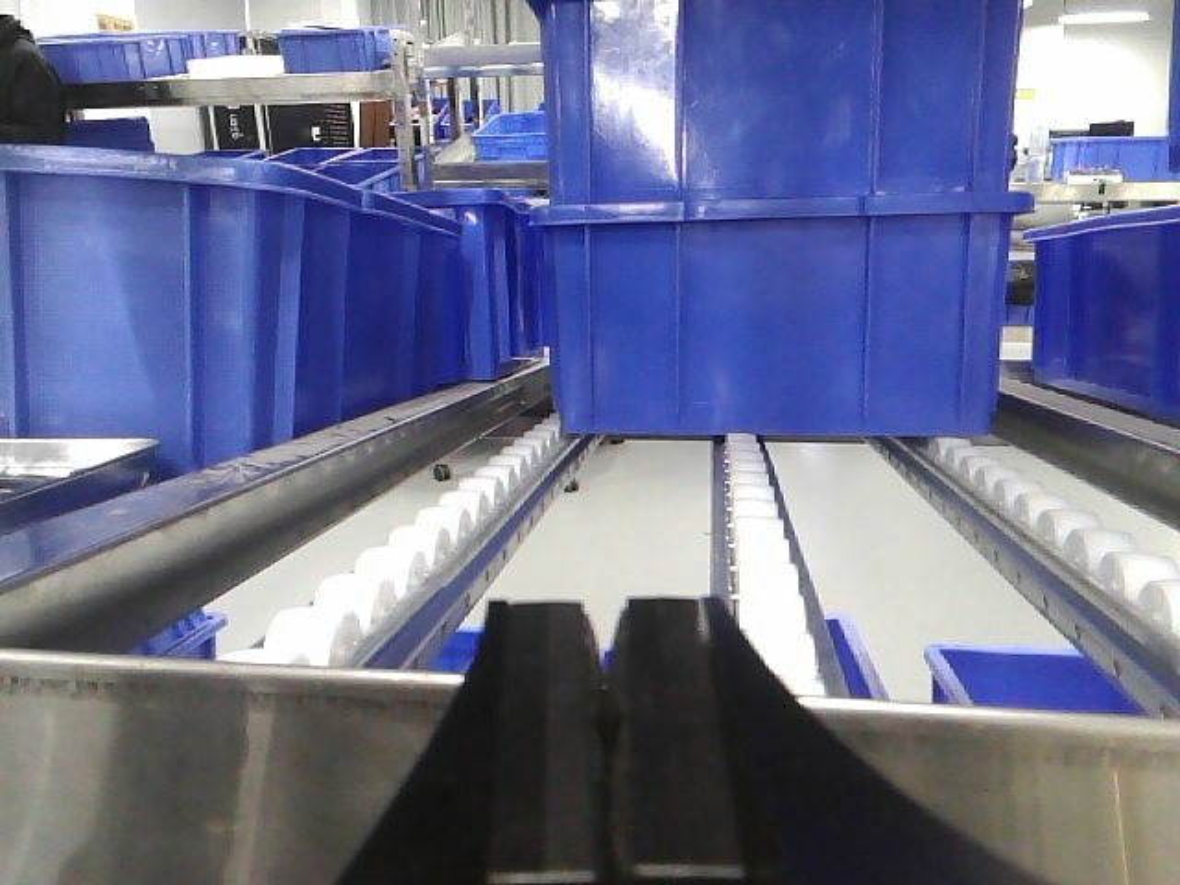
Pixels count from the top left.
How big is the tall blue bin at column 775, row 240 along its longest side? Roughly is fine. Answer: around 13 in
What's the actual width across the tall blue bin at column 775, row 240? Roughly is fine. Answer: around 6 in
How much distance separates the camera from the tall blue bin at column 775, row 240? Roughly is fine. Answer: around 24 in
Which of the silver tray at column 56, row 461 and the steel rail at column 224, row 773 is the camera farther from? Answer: the silver tray
